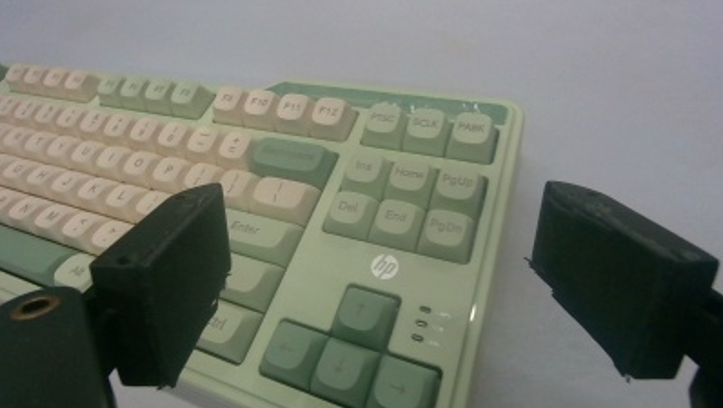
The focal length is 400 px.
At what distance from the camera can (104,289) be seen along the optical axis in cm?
6.5

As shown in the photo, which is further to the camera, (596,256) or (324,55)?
(324,55)

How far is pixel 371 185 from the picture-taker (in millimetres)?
158

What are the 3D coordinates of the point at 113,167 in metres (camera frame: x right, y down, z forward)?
(-0.122, -0.018, 0.191)

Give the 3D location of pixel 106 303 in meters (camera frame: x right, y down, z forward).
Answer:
(-0.043, 0.017, 0.065)

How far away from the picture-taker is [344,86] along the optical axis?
203 mm

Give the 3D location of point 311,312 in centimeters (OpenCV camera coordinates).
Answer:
(-1.8, 3.9, 13.9)

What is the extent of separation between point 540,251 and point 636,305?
0.024 meters

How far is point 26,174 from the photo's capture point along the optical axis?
198 millimetres

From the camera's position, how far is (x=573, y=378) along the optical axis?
14.0 cm

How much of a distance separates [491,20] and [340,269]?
22.2 centimetres

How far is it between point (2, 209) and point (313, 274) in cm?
16.2

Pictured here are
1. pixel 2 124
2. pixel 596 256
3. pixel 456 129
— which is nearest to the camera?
pixel 596 256

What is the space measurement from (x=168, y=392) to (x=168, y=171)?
0.316 ft

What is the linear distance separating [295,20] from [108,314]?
304 mm

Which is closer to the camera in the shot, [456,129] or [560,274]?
[560,274]

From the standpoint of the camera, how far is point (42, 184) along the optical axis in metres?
0.193

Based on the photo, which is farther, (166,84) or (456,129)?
(166,84)

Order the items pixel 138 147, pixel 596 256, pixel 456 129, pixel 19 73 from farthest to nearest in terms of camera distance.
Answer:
pixel 19 73 → pixel 138 147 → pixel 456 129 → pixel 596 256

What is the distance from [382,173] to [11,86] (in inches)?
10.41

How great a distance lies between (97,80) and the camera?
23.9 cm

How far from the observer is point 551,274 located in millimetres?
90

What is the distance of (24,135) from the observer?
0.219 metres
